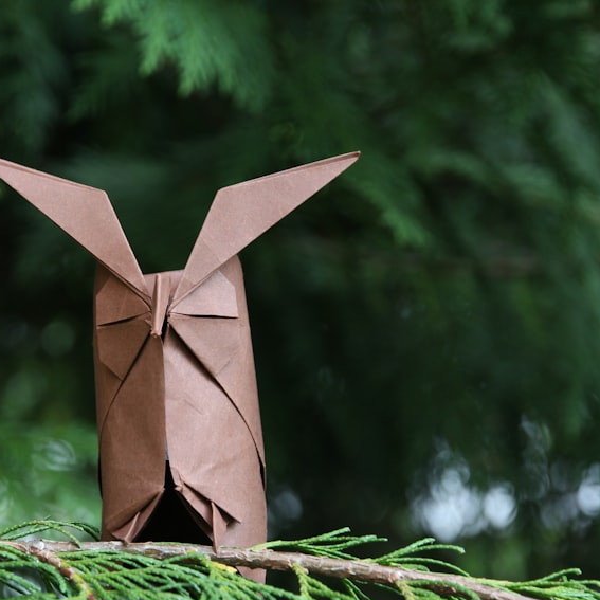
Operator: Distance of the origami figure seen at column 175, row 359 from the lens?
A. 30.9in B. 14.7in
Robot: B.
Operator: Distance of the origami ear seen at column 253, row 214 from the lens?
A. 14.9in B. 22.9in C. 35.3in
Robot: A.
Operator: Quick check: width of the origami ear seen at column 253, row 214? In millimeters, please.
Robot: 13mm.
